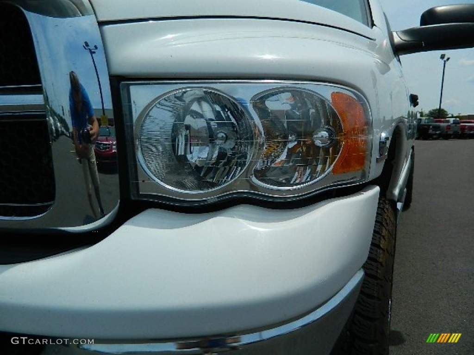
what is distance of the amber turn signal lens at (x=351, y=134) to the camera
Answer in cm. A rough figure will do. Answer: 124 cm
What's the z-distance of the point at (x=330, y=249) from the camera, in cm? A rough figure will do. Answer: 111 cm
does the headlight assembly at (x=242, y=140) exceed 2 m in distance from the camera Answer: no
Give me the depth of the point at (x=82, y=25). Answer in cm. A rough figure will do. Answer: 112 cm
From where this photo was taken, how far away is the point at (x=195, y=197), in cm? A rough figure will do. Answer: 117 cm
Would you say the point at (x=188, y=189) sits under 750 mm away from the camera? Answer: no
